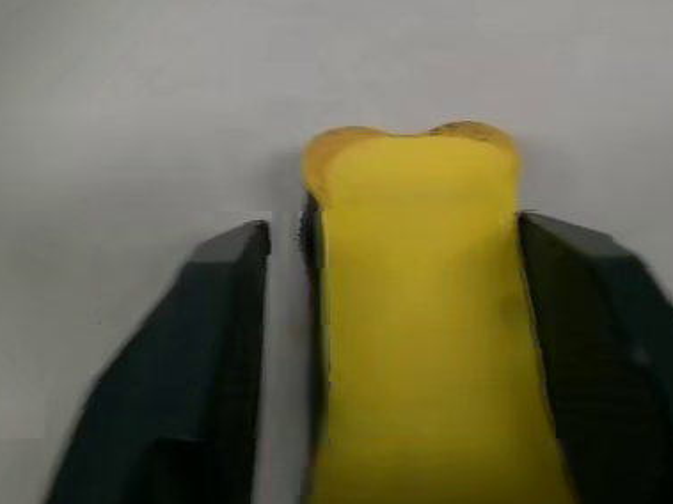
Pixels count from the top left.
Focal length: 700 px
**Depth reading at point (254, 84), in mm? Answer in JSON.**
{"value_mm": 130}

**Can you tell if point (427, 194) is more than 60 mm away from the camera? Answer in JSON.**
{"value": true}

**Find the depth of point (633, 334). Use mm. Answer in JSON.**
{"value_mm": 72}

